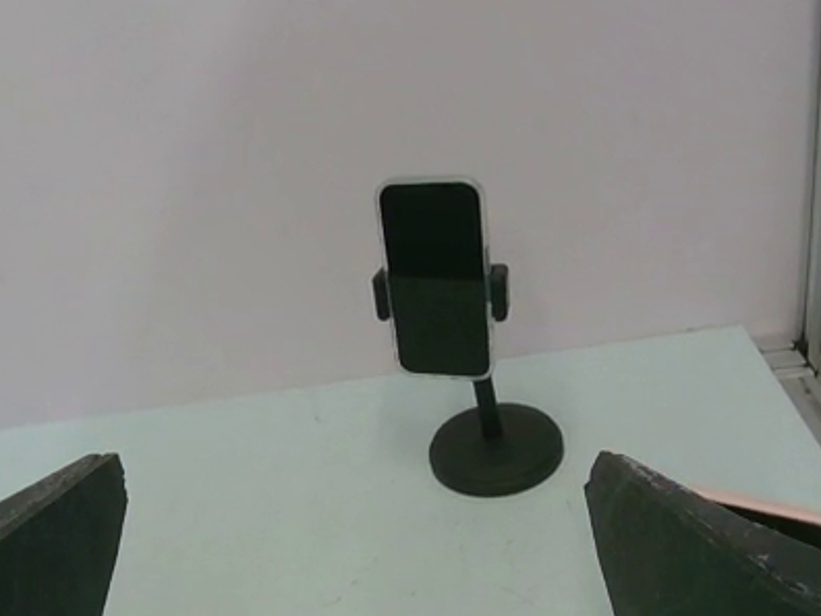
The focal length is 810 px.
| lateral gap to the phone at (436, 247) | Right: 5.3 cm |
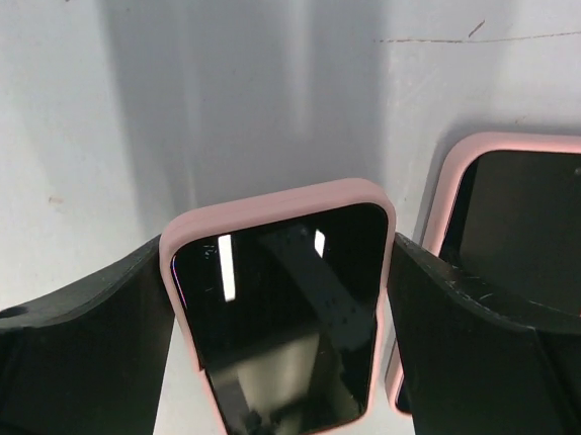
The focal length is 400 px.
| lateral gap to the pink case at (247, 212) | Left: 1.0 cm |
